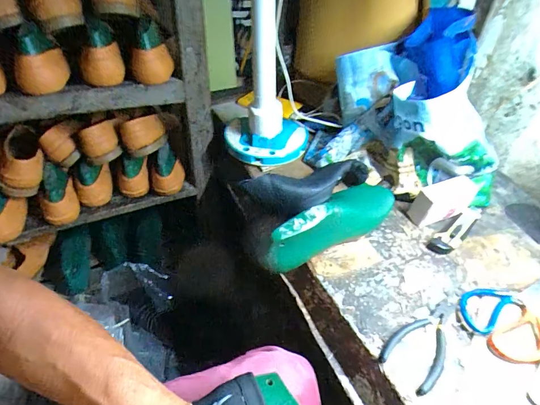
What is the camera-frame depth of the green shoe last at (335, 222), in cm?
56.0
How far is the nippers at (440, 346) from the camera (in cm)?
45.6
